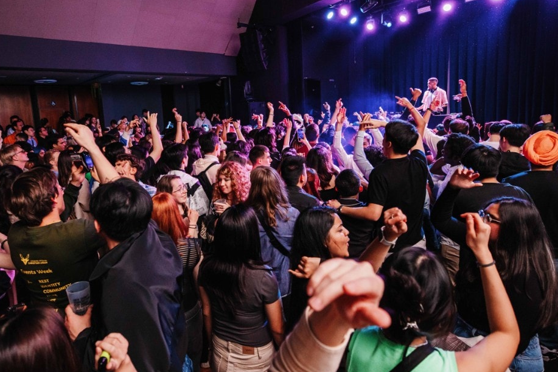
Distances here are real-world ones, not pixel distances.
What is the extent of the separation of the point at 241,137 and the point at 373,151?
230cm

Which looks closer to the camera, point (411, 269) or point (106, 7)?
point (411, 269)

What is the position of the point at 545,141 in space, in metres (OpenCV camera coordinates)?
(1.71, -0.30, 2.44)

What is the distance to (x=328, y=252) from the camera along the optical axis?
199 cm

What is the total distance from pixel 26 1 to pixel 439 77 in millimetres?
11428

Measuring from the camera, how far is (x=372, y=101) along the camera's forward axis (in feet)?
42.2

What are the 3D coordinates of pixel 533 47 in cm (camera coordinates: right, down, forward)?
(627, -348, 912)

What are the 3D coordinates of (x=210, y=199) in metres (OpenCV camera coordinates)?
(-0.63, 0.11, 3.10)

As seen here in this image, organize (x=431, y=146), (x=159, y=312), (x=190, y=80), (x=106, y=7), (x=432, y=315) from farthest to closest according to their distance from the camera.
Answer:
(x=190, y=80)
(x=106, y=7)
(x=431, y=146)
(x=159, y=312)
(x=432, y=315)

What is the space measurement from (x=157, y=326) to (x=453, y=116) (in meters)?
6.92

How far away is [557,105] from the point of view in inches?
352

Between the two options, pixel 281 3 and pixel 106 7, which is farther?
pixel 281 3

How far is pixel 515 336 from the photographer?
1257mm

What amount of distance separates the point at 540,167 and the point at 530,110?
859 centimetres

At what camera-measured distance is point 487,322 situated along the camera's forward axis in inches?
64.4

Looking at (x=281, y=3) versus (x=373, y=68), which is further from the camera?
(x=373, y=68)

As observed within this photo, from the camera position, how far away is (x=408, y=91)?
39.8ft

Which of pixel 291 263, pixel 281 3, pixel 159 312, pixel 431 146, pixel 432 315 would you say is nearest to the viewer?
pixel 432 315

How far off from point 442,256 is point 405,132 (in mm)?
1143

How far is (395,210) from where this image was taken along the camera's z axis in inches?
62.1

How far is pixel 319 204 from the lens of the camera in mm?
2712

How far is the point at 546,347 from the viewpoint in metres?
2.80

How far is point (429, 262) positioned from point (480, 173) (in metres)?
1.54
